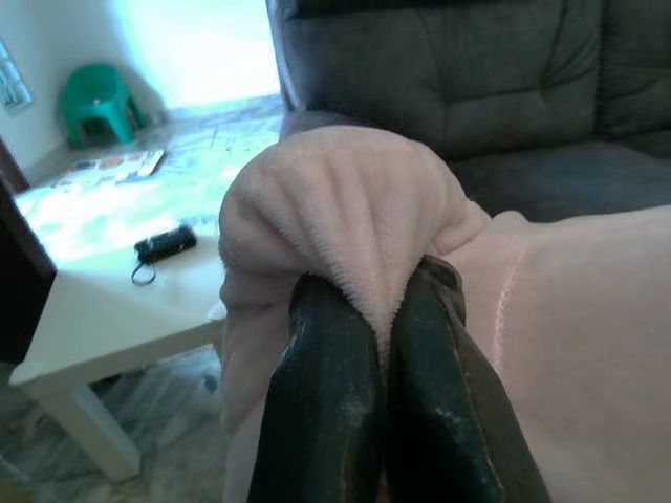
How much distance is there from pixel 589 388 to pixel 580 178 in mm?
825

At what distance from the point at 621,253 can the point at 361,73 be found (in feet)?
2.707

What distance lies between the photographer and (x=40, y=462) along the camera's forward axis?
0.927 metres

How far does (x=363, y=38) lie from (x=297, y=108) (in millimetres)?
200

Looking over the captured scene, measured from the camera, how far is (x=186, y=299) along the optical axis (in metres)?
0.786

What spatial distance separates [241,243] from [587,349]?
8.3 cm

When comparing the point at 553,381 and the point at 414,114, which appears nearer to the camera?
the point at 553,381

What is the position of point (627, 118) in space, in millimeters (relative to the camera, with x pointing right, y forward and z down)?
(658, 951, -293)

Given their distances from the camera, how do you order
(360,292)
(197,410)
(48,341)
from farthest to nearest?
(197,410) > (48,341) > (360,292)

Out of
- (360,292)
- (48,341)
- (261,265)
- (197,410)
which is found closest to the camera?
(360,292)

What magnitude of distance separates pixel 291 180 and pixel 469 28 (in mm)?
939

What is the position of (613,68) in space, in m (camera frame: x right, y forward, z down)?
(0.610, 0.925, -0.396)

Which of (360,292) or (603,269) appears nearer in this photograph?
(360,292)

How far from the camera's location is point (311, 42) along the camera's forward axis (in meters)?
0.854

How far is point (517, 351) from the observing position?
10.2 cm

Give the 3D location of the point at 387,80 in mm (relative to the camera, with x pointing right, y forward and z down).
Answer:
(103, 857, -342)

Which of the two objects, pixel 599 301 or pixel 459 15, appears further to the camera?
pixel 459 15

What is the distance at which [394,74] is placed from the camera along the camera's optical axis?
85.7 centimetres

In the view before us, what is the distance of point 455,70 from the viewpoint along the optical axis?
87.0 cm

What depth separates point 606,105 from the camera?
0.948 meters

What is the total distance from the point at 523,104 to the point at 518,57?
0.314 ft

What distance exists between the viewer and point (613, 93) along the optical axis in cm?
94.0

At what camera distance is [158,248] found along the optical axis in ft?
2.914
